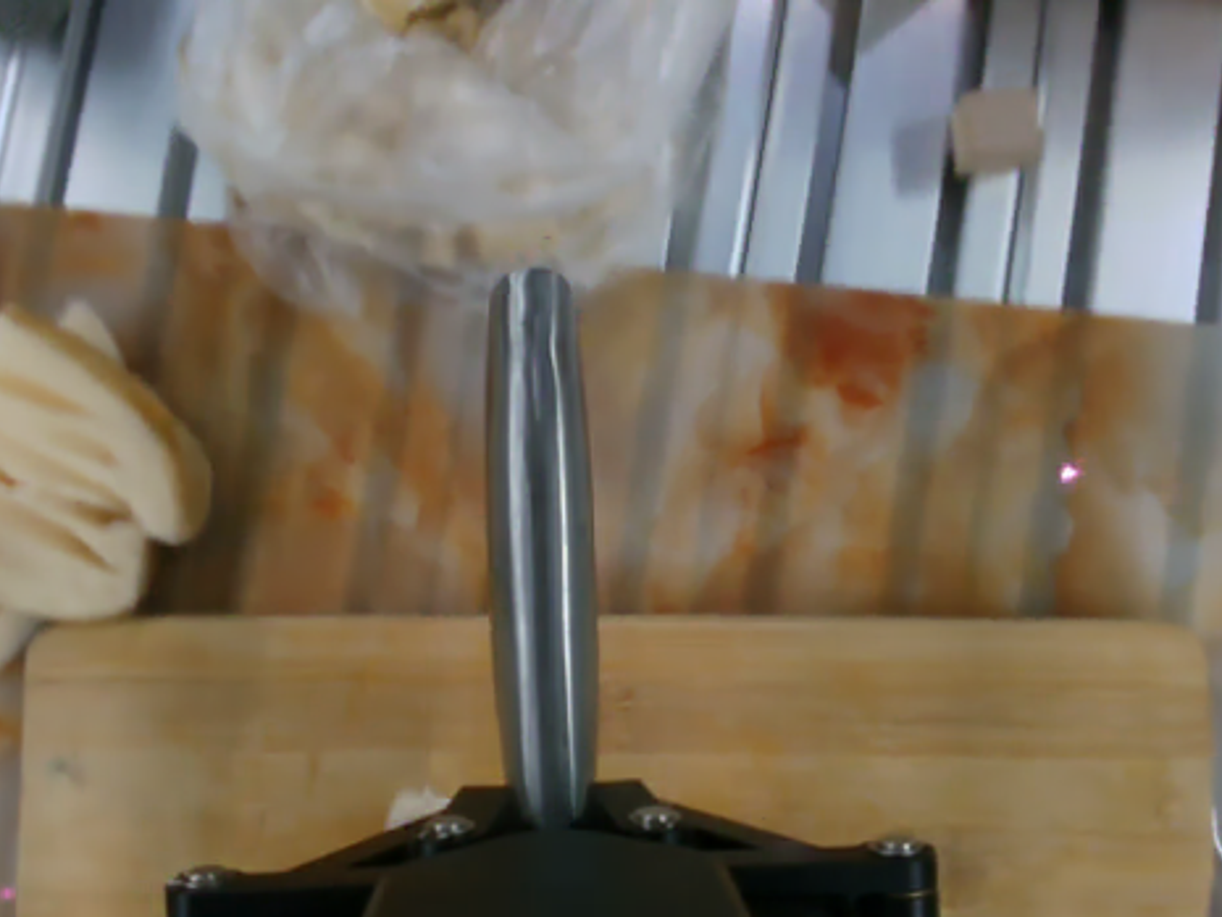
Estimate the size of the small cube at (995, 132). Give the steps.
True size ~ 2.5 cm
Opposite edges: (952, 132), (1041, 132)
Size in the image = 1041 - 952 = 89 px
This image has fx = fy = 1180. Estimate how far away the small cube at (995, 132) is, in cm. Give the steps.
Depth = focal length * true size / size in the image = 1180 * 2.5 / 89 = 33.1 cm
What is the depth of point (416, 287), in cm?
37.3
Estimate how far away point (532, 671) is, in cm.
15.6
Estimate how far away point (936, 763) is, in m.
0.336
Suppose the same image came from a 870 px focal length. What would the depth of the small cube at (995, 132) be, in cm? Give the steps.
Depth = focal length * true size / size in the image = 870 * 2.5 / 89 = 24.4 cm
